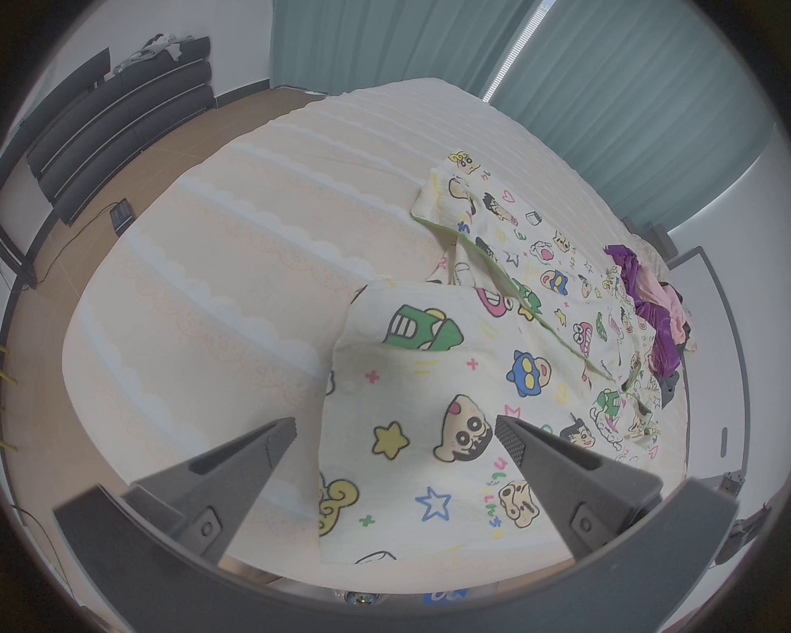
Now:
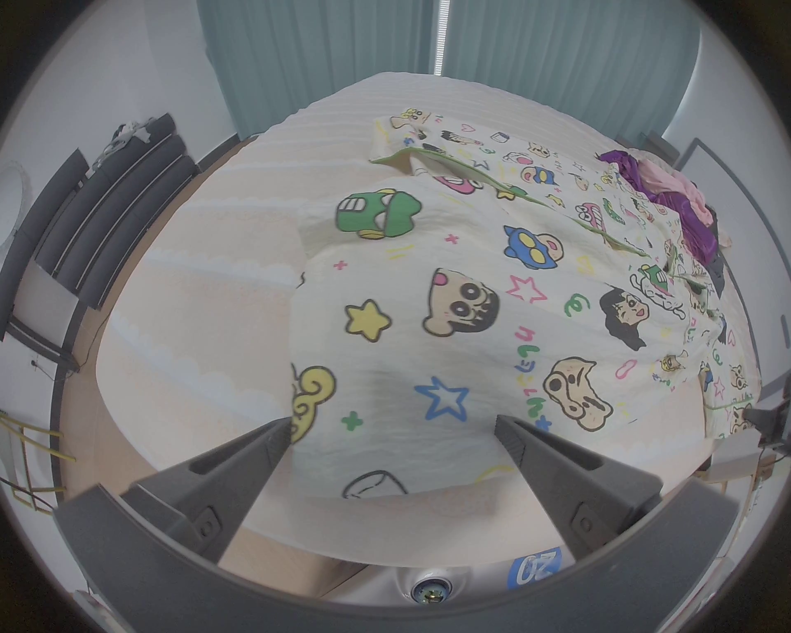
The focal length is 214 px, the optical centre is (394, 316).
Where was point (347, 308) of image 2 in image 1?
[376, 429]
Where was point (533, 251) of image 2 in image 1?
[528, 376]
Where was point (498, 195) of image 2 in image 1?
[519, 312]
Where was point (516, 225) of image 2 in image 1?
[524, 349]
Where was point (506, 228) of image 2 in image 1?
[516, 352]
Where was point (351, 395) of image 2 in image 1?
[368, 502]
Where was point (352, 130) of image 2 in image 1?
[398, 155]
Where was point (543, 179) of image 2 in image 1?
[557, 285]
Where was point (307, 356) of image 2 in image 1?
[336, 469]
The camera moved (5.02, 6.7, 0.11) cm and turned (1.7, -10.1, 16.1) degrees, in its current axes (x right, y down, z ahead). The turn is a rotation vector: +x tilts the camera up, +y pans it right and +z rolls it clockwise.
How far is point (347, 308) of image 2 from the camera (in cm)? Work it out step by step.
Same point in image 1: (376, 429)
Lens distortion: small
Corrected for the turn = (376, 429) rotated by (-1.7, 10.1, -16.1) degrees = (447, 434)
Disparity in y = 434 - 308 = 126 px
Pixels from centre = 434 - 316 = 118 px
Depth = (focal length × move down - pixels from centre × move ahead) / disparity = (214 × 6.7 - 118 × 0.11) / 126 = (1433.8 - 12.98) / 126 = 1420.82 / 126 = 11.3 cm
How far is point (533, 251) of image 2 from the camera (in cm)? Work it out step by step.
Same point in image 1: (528, 376)
Lens distortion: too large to triangulate
Depth by eye ≈ 13.6 cm
